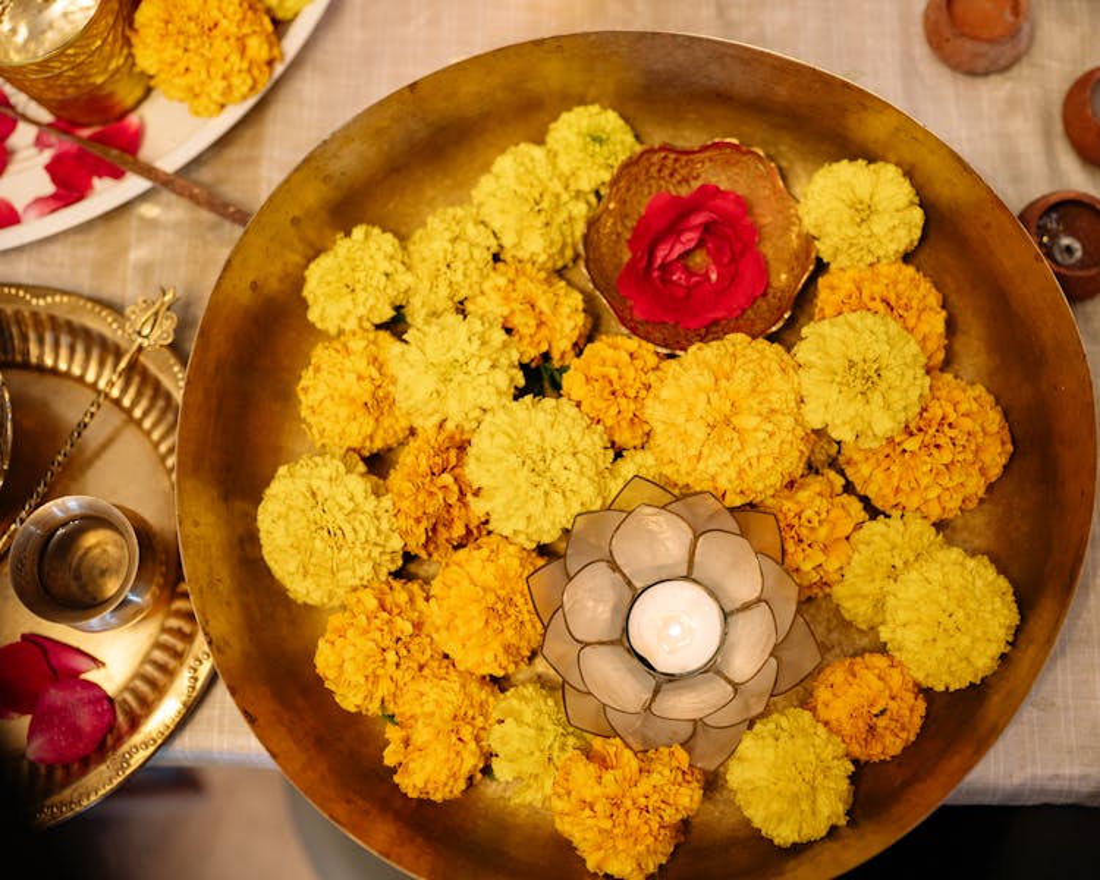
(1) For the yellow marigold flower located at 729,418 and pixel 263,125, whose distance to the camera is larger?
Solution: Pixel 263,125 is further away.
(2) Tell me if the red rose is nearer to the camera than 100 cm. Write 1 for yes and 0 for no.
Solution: 1
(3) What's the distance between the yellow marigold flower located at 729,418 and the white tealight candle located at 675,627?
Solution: Straight line: 8.7 cm.
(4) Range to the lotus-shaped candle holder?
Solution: Roughly 56.1 cm.
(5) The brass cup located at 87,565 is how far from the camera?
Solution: The brass cup located at 87,565 sits about 63.5 cm away.
